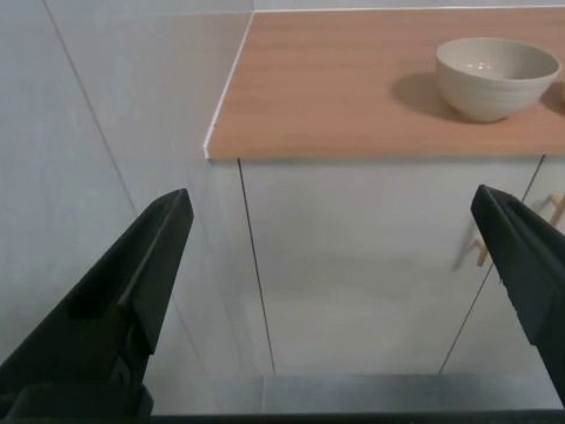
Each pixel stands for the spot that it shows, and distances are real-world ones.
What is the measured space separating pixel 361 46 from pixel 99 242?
25.31 inches

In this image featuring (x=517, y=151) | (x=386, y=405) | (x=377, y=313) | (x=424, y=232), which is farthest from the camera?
(x=386, y=405)

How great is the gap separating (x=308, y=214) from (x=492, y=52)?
35.2cm

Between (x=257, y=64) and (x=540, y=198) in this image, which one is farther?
(x=257, y=64)

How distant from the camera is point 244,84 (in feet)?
1.934

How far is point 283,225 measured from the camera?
1.813 feet

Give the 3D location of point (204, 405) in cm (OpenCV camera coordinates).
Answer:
(-9.4, 23.4, 46.2)

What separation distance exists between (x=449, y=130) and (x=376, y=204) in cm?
13.3

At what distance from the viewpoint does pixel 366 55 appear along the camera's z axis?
0.687 meters

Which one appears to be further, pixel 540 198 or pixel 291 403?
pixel 291 403

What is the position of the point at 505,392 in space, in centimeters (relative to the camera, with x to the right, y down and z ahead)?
(60.2, 48.8, 97.9)

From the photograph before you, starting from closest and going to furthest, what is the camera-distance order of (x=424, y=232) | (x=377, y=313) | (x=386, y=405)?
(x=424, y=232), (x=377, y=313), (x=386, y=405)

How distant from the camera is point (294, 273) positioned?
0.634 meters

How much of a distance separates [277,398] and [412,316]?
18.67 inches

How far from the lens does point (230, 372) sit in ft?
1.963

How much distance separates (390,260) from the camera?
0.605 meters

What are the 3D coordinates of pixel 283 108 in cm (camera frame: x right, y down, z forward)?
(0.1, -14.1, 52.4)

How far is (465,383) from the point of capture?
1008mm

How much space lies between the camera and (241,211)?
53.7 cm

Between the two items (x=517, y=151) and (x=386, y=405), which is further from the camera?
(x=386, y=405)

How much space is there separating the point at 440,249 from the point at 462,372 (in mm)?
543

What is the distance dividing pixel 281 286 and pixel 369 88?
13.89 inches

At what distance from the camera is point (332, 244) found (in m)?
0.580
